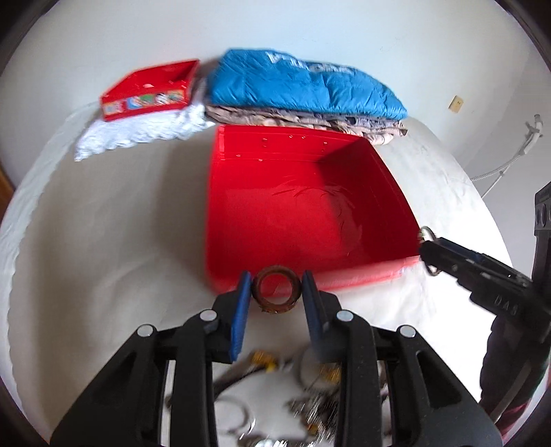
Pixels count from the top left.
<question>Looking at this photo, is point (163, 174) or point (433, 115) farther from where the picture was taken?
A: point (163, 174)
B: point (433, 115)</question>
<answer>B</answer>
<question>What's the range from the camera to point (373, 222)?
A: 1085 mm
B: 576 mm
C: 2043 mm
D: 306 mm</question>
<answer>D</answer>
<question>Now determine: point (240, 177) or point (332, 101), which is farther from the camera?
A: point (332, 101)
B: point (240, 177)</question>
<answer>A</answer>
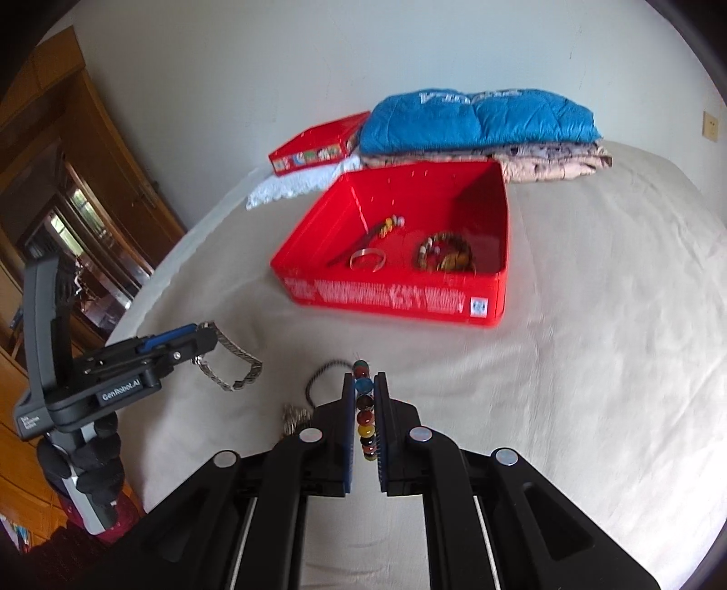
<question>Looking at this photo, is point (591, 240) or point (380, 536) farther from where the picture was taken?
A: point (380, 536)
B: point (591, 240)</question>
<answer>B</answer>
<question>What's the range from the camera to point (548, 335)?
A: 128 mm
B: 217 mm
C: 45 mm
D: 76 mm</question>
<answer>B</answer>
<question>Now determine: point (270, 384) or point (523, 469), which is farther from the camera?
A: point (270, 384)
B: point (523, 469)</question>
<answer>A</answer>
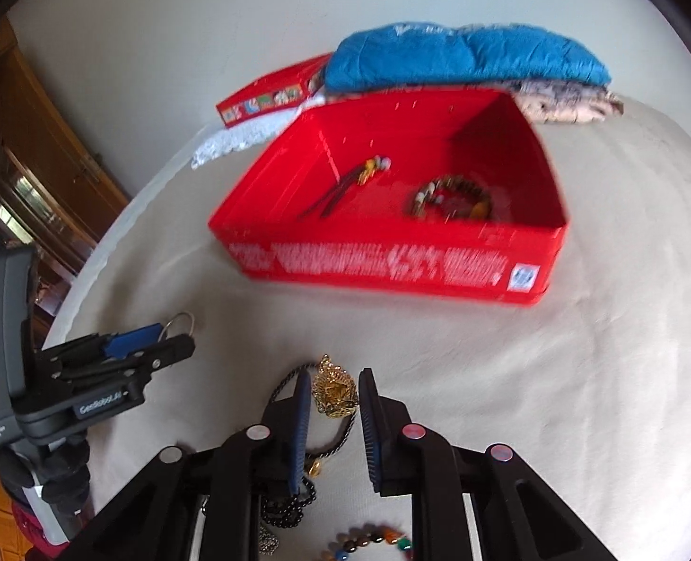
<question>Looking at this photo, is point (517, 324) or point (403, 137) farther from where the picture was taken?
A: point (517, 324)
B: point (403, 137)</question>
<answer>B</answer>
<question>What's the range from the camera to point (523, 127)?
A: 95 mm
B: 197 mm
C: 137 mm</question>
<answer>B</answer>
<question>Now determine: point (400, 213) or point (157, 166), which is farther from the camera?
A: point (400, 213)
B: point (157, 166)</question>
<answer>B</answer>
